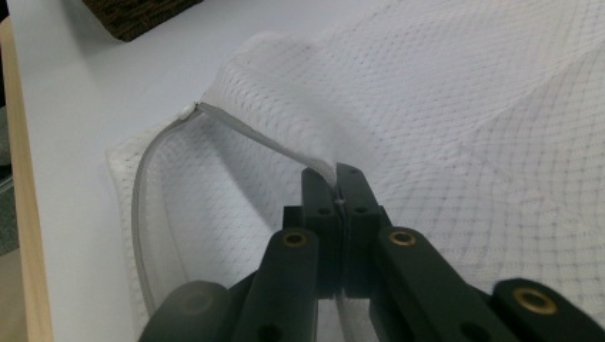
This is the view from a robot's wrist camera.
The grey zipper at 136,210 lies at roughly 6.9 inches from the camera.
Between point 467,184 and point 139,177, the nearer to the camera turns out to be point 467,184.
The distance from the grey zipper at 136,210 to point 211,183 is 1.8 inches.
